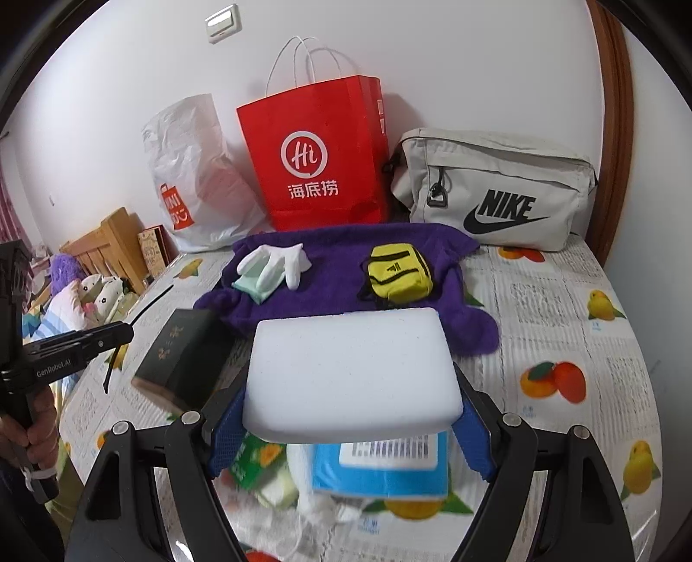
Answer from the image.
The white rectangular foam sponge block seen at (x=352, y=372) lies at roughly 90 millimetres from the camera.
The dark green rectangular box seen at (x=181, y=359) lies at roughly 227 millimetres from the camera.
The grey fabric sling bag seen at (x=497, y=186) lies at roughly 325 millimetres from the camera.
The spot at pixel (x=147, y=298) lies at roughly 436 millimetres from the camera.
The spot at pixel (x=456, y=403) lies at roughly 80 millimetres from the camera.
